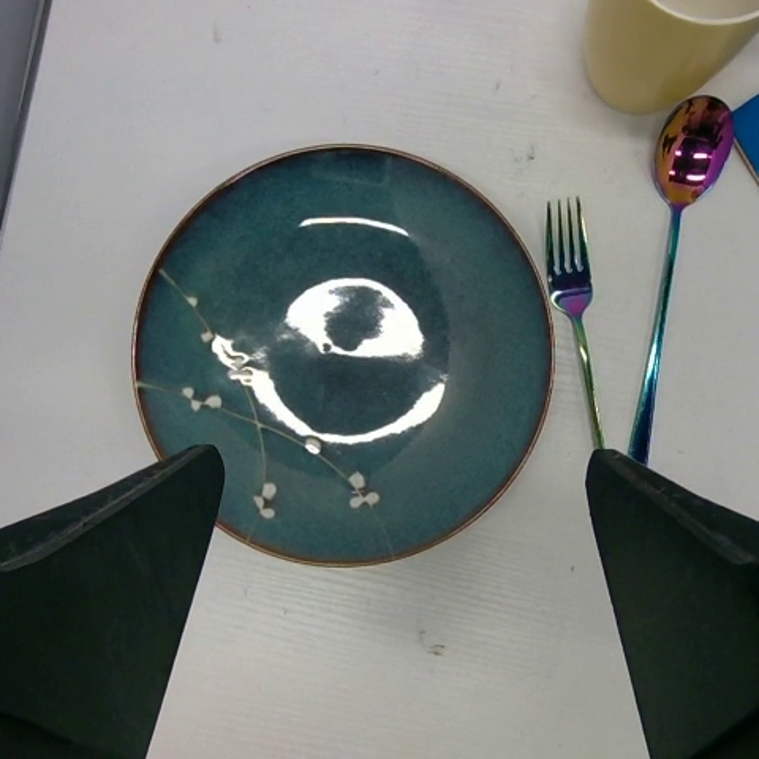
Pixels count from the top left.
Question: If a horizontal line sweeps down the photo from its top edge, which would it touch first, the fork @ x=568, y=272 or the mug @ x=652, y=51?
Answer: The mug.

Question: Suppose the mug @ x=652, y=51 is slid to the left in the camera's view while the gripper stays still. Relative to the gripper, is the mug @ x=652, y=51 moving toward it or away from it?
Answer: Toward it.

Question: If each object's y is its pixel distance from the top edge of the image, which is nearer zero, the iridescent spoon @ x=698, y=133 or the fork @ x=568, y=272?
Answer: The iridescent spoon.

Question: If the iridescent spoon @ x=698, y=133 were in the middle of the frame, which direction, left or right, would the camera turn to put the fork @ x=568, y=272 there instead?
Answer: Left.

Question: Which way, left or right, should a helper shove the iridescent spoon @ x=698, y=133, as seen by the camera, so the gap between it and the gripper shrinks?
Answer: Left.

